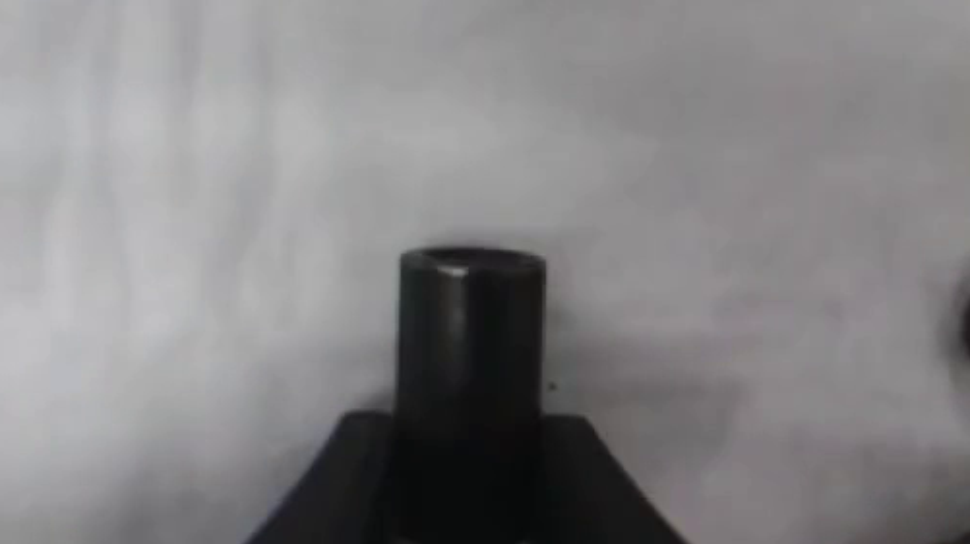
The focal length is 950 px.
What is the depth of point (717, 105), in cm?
12.8
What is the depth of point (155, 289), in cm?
12.0
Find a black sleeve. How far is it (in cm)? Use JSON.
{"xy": [473, 366], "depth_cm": 11.2}
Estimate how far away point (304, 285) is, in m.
0.123
